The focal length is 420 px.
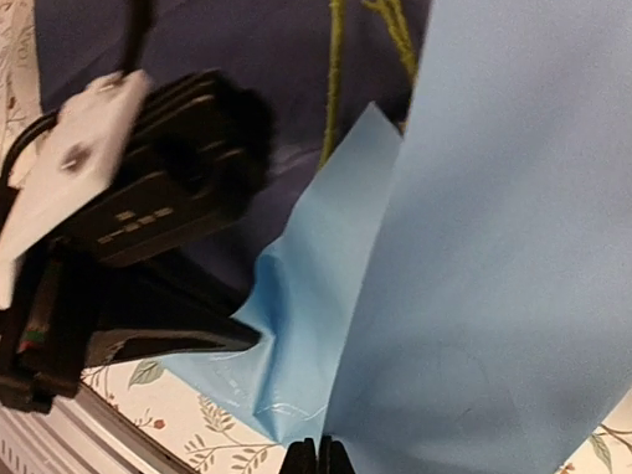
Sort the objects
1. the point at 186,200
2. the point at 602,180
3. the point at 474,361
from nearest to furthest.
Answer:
the point at 186,200, the point at 602,180, the point at 474,361

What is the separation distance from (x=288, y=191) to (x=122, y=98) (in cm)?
11.9

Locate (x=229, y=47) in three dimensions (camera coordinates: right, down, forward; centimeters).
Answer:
(-4.7, -10.4, 21.4)

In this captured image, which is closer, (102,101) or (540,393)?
(102,101)

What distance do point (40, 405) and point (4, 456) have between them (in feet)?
0.895

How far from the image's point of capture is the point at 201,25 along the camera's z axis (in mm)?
220

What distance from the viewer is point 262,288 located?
0.193 metres

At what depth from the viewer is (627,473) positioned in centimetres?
14.3

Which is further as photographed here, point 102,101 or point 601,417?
point 601,417

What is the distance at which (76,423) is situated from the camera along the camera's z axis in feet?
0.780

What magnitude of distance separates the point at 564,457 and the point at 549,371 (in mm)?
49

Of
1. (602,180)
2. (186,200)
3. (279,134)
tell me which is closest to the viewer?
(186,200)

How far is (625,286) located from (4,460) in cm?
45.5

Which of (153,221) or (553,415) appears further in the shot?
(553,415)

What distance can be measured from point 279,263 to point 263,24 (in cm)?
12.9

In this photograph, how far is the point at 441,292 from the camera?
0.536 feet

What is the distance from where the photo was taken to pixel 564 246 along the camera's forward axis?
143 mm

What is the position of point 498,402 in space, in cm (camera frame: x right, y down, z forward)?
(7.7, 6.9, 15.7)

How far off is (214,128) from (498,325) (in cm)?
13.4

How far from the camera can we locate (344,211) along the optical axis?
17.7 cm

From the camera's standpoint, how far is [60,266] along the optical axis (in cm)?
11.7

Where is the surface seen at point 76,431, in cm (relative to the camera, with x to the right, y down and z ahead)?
(-16.5, 13.3, 23.8)

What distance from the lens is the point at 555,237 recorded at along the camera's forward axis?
14.4 cm
